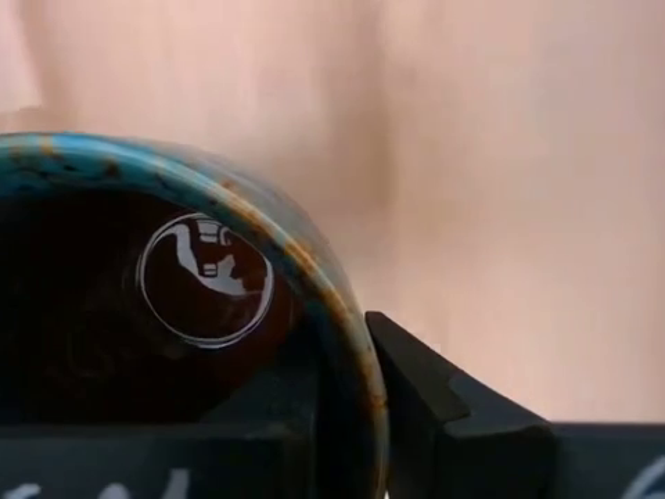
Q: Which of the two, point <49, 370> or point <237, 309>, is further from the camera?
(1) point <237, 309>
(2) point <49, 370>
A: (1) point <237, 309>
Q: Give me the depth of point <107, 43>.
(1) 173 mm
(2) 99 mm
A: (1) 173 mm
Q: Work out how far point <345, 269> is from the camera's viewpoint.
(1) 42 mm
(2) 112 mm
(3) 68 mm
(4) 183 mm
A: (4) 183 mm
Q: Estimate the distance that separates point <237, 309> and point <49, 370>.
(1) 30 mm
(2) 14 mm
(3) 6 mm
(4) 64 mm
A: (4) 64 mm
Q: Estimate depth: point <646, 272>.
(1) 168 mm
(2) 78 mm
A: (1) 168 mm
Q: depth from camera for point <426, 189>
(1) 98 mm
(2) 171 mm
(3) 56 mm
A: (2) 171 mm
